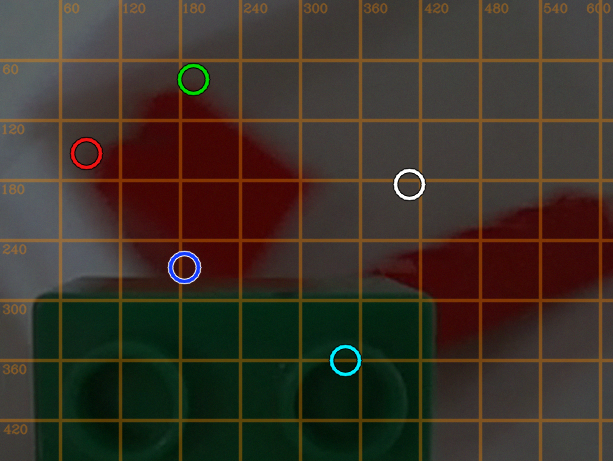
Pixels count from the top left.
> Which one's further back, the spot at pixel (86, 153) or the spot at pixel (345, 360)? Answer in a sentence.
The spot at pixel (86, 153) is the more distant one.
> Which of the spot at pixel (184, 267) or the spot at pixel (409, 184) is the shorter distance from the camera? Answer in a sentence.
The spot at pixel (184, 267) is nearer.
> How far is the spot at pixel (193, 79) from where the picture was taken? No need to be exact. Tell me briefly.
Close to 237 millimetres.
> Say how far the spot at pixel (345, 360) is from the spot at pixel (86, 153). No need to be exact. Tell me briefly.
About 149 millimetres.
